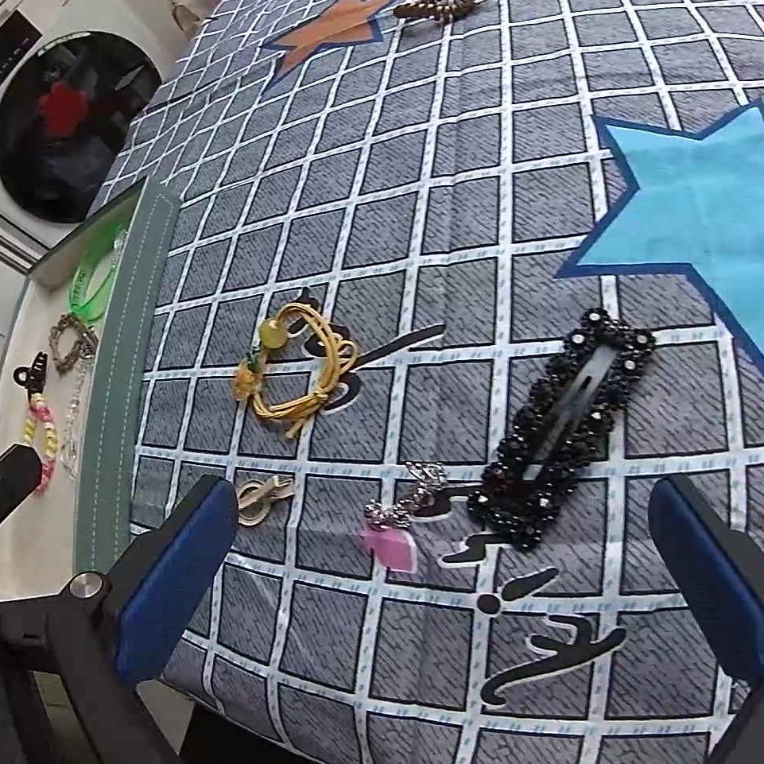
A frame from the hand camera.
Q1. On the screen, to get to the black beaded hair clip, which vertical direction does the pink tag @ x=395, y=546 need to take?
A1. up

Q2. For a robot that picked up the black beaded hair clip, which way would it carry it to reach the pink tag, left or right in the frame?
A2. left

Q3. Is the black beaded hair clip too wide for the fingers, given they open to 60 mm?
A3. no

